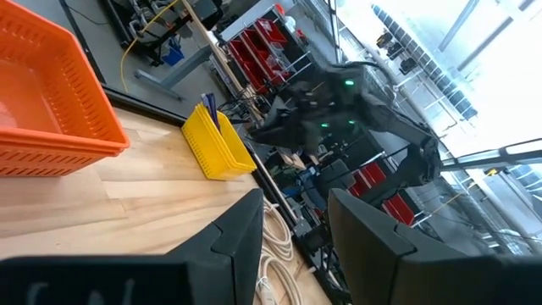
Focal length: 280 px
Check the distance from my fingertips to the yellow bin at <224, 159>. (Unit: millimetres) about 418 millimeters
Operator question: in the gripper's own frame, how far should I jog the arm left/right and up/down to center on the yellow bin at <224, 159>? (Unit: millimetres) 102 millimeters to the left / 129 millimeters down
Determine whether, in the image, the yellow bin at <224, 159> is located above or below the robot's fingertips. above
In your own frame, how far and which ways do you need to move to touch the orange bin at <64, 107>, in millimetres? 227 millimeters to the left / 6 millimeters up / 184 millimeters forward
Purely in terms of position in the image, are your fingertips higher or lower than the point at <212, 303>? higher
